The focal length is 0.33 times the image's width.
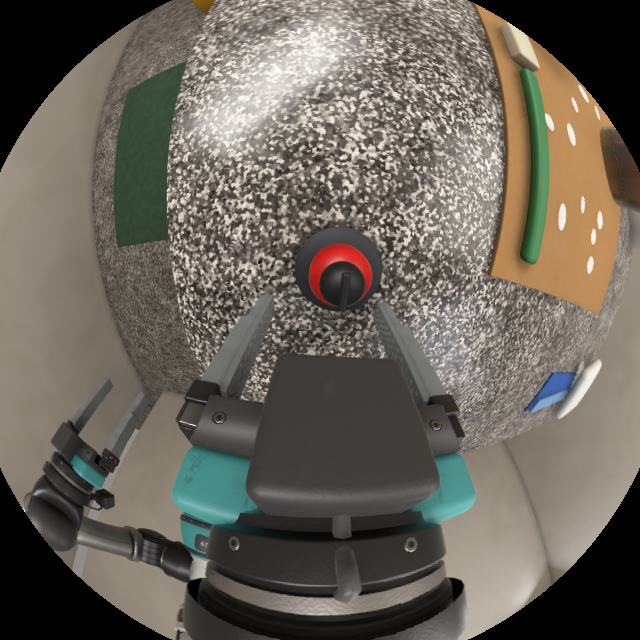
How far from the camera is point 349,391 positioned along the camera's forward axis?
0.134 ft

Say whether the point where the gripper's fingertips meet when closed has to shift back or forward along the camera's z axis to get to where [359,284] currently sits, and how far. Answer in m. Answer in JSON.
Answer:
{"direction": "back", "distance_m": 0.024}

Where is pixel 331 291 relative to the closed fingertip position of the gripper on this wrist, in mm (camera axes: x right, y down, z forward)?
(4, -10, -23)

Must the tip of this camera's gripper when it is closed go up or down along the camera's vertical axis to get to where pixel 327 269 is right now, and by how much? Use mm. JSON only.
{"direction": "up", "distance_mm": 25}

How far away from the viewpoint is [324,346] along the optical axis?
0.764ft

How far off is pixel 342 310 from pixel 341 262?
0.034m

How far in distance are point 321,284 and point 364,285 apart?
0.101ft

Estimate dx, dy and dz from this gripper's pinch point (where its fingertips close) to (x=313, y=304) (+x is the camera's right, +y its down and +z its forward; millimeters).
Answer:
(-10, -5, 40)

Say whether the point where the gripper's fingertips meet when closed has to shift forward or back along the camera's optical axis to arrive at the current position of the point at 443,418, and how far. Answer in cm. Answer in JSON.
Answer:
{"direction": "back", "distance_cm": 11.1}

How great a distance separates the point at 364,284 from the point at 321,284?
3.1cm

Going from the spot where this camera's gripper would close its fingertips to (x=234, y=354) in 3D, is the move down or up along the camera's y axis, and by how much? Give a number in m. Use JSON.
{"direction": "down", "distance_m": 0.026}

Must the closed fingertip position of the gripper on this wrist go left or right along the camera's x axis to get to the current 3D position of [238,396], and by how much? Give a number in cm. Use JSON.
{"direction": "left", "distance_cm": 4.2}

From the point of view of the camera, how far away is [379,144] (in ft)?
0.437

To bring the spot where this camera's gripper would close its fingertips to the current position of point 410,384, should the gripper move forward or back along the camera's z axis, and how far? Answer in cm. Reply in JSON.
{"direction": "back", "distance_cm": 7.6}

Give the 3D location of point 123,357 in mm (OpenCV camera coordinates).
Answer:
(-1612, 308, 1195)

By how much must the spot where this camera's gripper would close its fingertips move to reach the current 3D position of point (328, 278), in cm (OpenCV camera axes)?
(0.2, -1.8, -2.5)

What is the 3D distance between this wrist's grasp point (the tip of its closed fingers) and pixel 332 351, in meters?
0.082

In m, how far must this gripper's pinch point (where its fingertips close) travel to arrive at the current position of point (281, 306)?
0.060

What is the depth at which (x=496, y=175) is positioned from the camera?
130 millimetres

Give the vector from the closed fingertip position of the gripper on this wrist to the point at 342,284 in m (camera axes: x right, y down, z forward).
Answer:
(0.011, -0.013, -0.033)
